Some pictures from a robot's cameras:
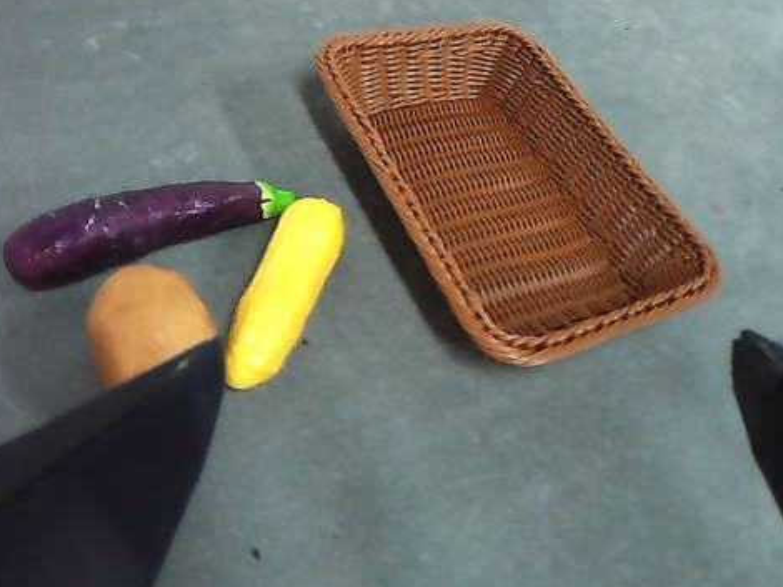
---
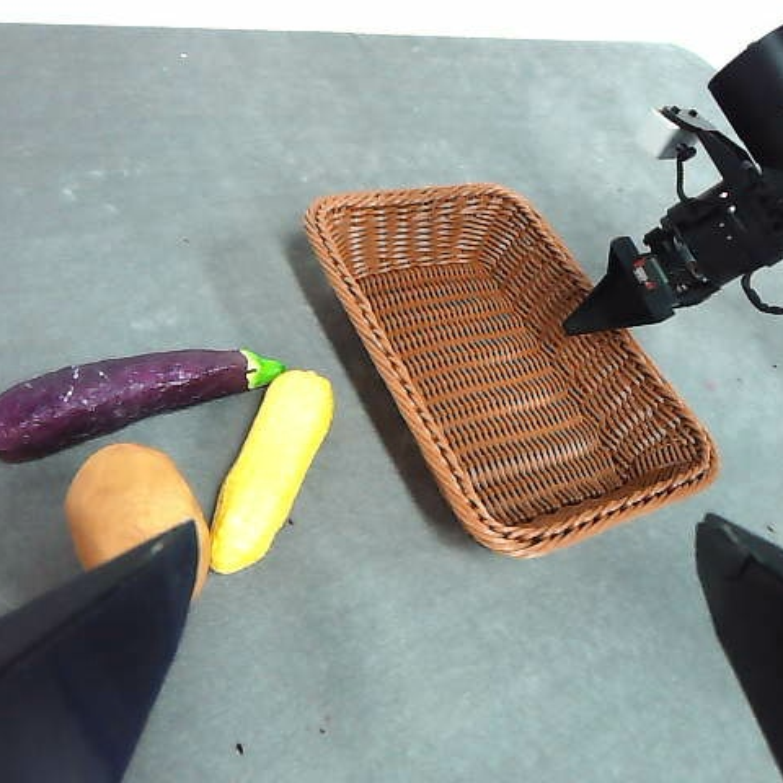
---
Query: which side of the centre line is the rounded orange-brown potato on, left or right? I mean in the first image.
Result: left
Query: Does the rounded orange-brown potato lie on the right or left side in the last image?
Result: left
